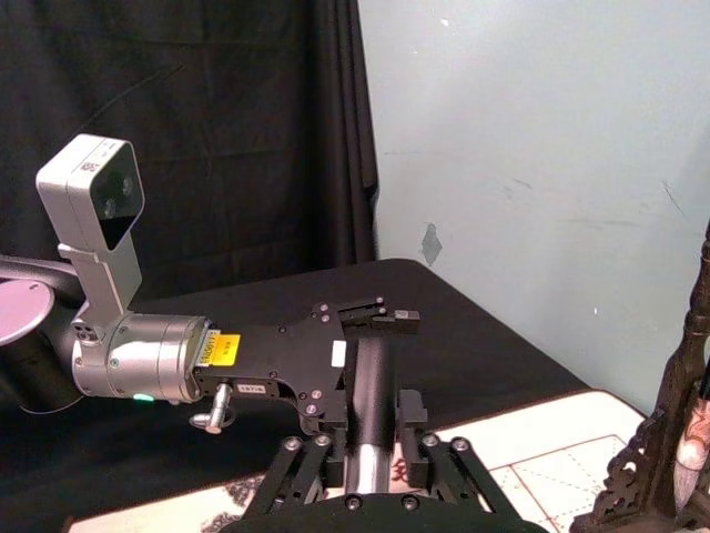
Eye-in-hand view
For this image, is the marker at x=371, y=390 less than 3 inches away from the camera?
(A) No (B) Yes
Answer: (A)
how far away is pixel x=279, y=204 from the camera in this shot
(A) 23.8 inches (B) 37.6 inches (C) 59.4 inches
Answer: (B)
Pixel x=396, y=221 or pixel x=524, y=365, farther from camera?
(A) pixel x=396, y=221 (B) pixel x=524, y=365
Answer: (A)
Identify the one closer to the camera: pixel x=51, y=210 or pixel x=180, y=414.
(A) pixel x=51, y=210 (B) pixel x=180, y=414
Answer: (A)
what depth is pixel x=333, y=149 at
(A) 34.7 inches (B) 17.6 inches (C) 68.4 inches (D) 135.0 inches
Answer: (A)
